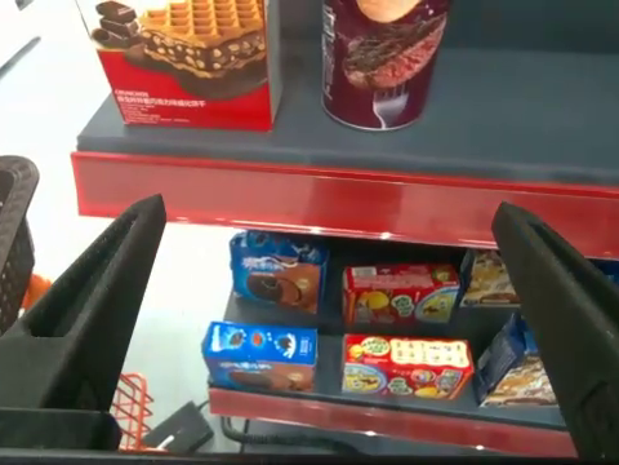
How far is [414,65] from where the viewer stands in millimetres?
222

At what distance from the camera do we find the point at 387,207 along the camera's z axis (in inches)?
9.18

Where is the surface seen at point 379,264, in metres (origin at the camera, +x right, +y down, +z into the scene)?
(0.094, 0.042, 0.569)

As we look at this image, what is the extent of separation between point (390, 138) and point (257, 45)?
0.289 ft

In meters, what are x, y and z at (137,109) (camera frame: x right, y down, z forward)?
(-0.100, -0.071, 0.242)

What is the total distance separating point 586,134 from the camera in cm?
24.8

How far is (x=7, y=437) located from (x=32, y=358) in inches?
0.61

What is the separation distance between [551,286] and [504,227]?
2.8cm

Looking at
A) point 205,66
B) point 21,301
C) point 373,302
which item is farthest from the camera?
point 373,302

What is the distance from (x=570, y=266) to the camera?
10.2 cm

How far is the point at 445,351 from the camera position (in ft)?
1.555

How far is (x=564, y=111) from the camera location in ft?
0.860

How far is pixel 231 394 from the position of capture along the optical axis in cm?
51.4

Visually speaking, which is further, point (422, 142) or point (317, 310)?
point (317, 310)

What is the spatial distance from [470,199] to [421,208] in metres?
0.026

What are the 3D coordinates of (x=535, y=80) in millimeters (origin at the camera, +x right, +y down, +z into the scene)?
(150, -100, 285)

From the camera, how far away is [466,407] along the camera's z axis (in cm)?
50.6

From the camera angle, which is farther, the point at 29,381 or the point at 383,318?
the point at 383,318

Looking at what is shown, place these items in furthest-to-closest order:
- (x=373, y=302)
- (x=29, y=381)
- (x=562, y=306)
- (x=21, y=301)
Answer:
(x=373, y=302) → (x=21, y=301) → (x=562, y=306) → (x=29, y=381)

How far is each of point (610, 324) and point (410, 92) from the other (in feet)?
0.577

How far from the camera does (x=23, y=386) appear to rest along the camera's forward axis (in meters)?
0.066

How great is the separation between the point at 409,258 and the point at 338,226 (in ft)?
1.160

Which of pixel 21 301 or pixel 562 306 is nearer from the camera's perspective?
pixel 562 306
